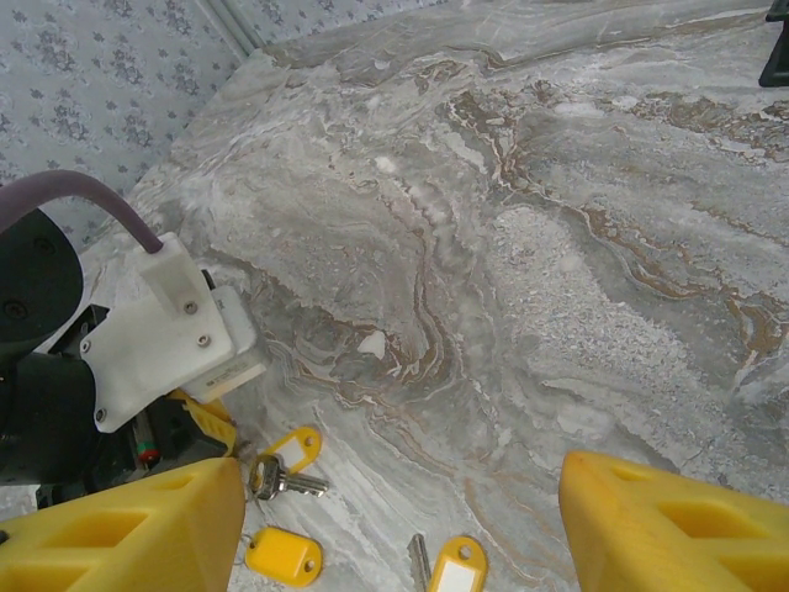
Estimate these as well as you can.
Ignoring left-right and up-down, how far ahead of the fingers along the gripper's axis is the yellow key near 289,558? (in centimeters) 9.5 cm in the pointing direction.
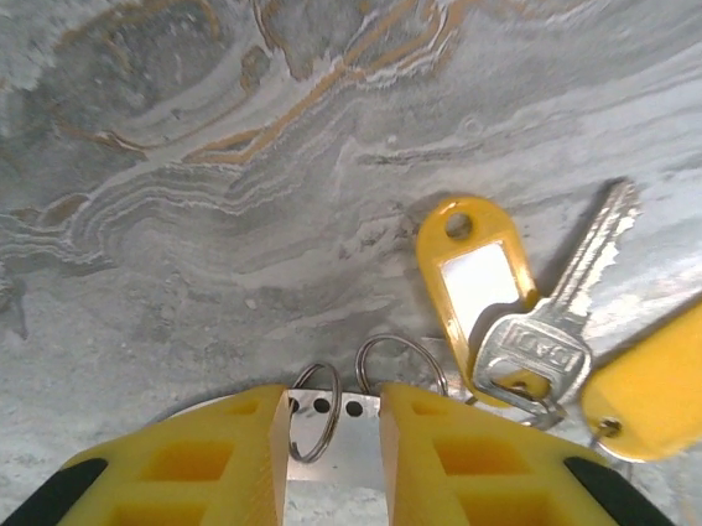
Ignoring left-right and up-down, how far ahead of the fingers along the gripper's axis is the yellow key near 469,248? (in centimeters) 2.5 cm in the pointing direction.
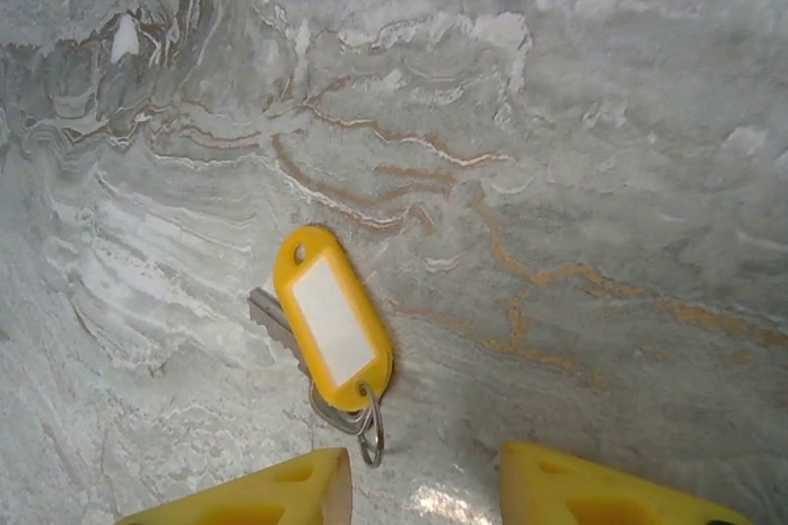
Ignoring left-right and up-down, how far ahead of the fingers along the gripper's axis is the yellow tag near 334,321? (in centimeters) 3.5 cm in the pointing direction.
